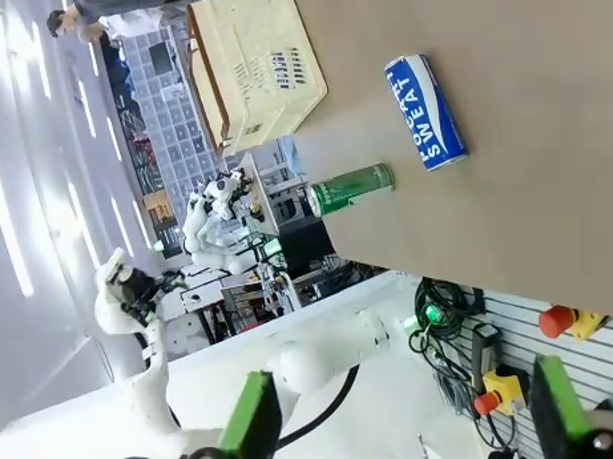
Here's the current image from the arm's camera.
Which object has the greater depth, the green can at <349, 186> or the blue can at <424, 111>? the green can
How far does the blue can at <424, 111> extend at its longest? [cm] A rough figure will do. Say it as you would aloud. thirteen centimetres
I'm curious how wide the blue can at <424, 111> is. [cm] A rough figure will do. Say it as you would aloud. five centimetres
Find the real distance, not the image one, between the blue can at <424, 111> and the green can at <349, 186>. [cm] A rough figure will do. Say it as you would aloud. twenty-four centimetres
